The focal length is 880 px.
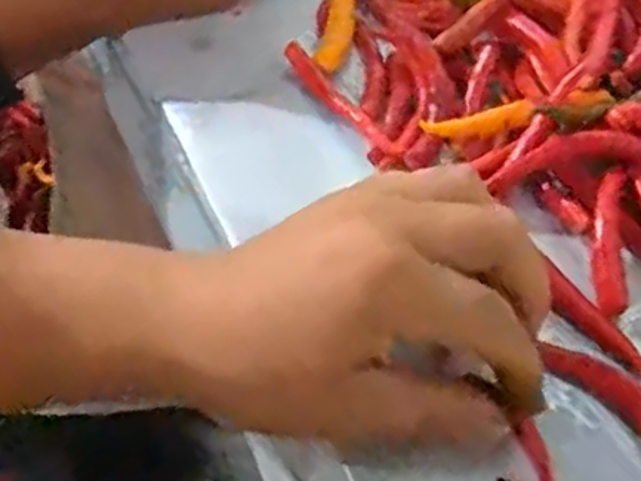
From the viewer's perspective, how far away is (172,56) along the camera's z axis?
1.320 feet

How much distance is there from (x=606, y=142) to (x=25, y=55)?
0.255 metres

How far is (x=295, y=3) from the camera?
419 millimetres

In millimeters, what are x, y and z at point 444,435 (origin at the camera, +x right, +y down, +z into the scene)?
(39, 61, 276)

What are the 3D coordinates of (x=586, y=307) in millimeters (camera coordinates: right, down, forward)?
(92, 23, 302)

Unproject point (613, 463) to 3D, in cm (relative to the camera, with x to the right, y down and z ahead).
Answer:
(9.3, 7.1, 28.2)

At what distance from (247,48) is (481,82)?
114mm

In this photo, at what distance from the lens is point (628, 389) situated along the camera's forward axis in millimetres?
291

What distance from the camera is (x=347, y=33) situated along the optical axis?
1.296ft

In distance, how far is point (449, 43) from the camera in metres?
0.381

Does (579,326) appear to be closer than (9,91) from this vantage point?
Yes

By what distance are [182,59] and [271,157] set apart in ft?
0.238

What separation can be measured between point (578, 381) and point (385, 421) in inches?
2.82

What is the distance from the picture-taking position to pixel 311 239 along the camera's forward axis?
263mm

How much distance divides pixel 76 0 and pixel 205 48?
61 mm

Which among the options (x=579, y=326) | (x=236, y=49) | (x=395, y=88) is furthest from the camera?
(x=236, y=49)

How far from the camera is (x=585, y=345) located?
304 mm

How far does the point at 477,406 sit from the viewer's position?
0.271 meters

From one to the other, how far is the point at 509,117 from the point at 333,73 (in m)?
0.084

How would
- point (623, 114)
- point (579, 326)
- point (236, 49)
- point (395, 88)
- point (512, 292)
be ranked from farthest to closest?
point (236, 49) → point (395, 88) → point (623, 114) → point (579, 326) → point (512, 292)

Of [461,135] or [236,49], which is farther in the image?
[236,49]

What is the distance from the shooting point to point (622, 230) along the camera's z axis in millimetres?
327

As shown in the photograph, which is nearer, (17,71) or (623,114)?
(623,114)
